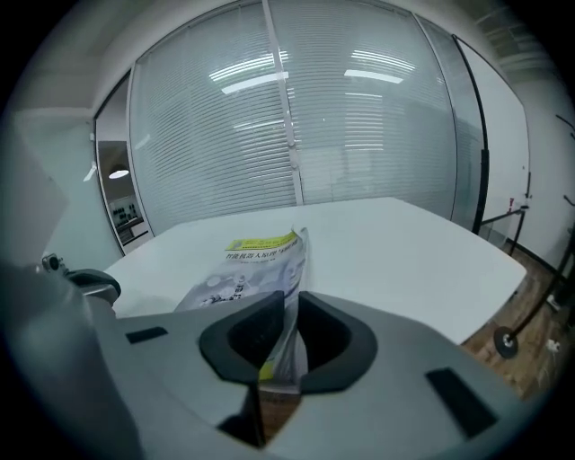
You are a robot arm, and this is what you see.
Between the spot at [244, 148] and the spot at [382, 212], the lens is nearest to the spot at [382, 212].
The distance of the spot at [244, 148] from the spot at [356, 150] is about 52.2 centimeters.
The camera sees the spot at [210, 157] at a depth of 58.9 centimeters.
